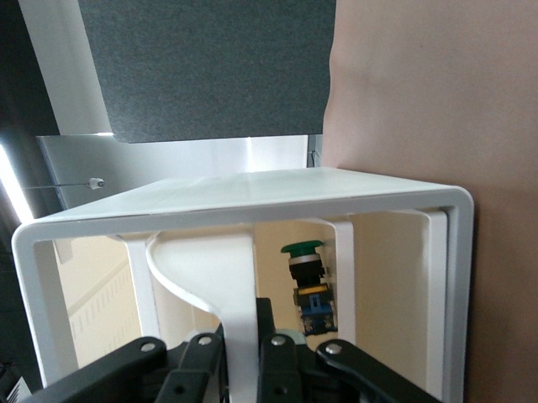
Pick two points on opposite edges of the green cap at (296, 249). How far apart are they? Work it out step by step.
True size ≈ 3.5 cm
Endpoints: (281, 252), (321, 245)
Apparent size = √((321 - 281)² + (252 - 245)²) = 41 px
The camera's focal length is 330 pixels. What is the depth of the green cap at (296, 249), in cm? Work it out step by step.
Distance = focal length · true size / apparent size = 330 · 3.5 / 41 = 28.2 cm
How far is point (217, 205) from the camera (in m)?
0.201
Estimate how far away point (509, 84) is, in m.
0.185
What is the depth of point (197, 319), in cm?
23.1
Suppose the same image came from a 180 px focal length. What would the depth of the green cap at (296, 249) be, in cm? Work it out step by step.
Distance = focal length · true size / apparent size = 180 · 3.5 / 41 = 15.4 cm
